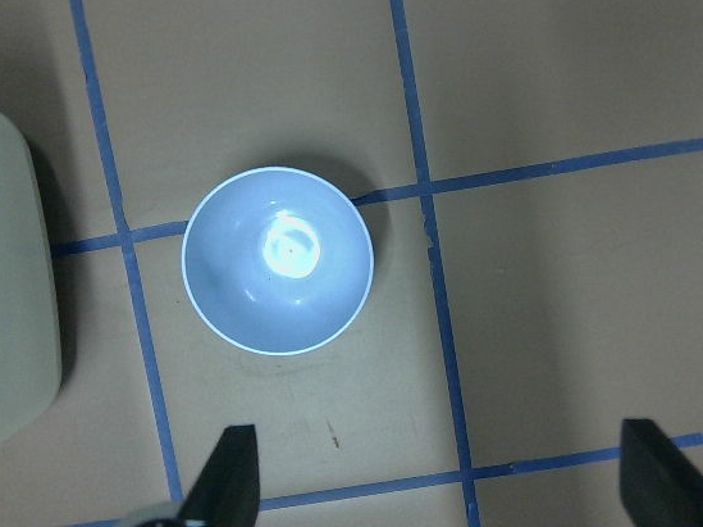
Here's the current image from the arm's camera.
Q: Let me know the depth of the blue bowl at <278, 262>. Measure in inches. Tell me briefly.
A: Approximately 18.8 inches.
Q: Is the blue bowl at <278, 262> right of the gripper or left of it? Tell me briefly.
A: Should be left.
